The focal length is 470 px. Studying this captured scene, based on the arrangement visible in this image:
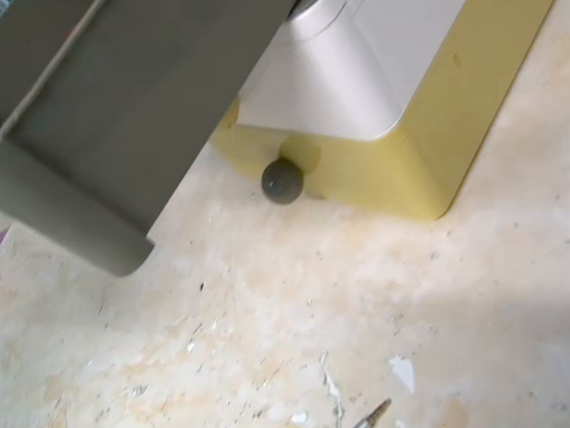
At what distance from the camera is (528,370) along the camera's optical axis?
0.703 feet

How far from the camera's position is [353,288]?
0.943 ft

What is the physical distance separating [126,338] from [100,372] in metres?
0.034

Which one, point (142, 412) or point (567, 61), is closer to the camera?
point (567, 61)

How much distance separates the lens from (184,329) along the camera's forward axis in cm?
35.1

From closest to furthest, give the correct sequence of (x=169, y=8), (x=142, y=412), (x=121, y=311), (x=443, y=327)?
(x=169, y=8) → (x=443, y=327) → (x=142, y=412) → (x=121, y=311)

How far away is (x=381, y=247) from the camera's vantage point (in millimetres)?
292

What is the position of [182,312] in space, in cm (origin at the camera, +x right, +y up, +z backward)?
(-8.1, -7.3, -36.3)

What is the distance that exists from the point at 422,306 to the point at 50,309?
0.403m

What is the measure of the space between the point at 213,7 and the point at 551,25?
247 millimetres

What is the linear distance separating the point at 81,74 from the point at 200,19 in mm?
44

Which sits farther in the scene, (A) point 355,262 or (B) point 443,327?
(A) point 355,262

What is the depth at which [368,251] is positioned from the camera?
11.66 inches

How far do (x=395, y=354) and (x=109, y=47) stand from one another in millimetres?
196

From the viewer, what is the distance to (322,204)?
0.340m

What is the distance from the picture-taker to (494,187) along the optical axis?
0.272 m

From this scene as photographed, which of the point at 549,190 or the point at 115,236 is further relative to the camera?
the point at 549,190

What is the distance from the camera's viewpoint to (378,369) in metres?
0.252

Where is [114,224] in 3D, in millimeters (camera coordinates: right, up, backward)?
(-56, -3, -149)

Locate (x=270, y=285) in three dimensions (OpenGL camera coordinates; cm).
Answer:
(-1.1, -4.7, -32.7)

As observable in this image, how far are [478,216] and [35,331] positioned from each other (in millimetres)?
442

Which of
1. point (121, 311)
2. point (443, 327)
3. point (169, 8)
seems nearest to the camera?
point (169, 8)

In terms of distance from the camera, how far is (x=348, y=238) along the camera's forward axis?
31.0 centimetres
